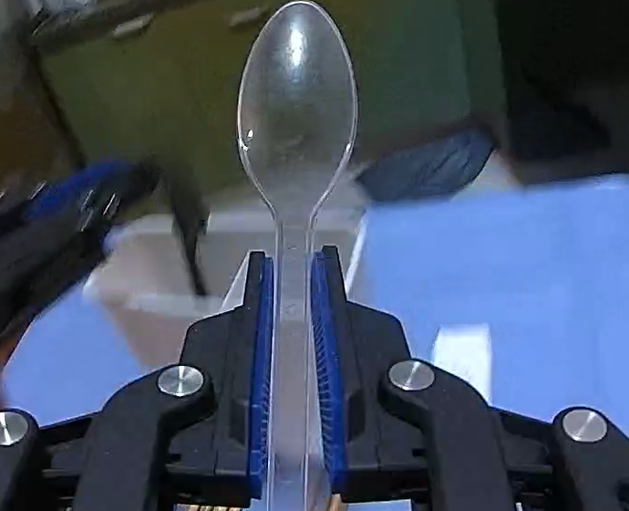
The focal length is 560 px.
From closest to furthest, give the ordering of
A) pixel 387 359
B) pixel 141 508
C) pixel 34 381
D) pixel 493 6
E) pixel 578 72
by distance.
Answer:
pixel 141 508, pixel 387 359, pixel 34 381, pixel 578 72, pixel 493 6

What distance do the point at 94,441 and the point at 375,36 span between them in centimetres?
167.8

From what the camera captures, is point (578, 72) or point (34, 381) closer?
point (34, 381)

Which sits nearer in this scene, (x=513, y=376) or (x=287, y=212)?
(x=287, y=212)

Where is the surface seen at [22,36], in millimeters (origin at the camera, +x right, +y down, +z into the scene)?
(-877, -619, 1422)

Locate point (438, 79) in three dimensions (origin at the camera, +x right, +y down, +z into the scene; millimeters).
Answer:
(405, -554, 1722)

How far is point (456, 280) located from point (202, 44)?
1318 millimetres

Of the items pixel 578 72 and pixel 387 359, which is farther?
pixel 578 72

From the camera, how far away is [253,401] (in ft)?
0.277

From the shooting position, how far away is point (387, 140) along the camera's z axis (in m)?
1.845

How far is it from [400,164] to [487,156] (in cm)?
29.2

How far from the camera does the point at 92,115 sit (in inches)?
63.29

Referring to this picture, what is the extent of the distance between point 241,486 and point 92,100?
67.60 inches

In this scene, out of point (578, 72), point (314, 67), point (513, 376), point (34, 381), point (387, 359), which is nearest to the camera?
point (387, 359)

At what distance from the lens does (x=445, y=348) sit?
401 millimetres

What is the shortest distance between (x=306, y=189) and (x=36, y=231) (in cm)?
13.7

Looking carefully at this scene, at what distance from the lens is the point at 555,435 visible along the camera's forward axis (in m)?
0.073

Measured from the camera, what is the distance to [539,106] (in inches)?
50.48

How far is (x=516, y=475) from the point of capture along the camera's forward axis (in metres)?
0.072

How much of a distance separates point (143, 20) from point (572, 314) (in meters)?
1.439

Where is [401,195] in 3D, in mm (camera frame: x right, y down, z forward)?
(271, -182, 1735)

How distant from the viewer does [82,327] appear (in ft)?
1.691

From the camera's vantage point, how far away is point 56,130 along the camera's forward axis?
1574mm
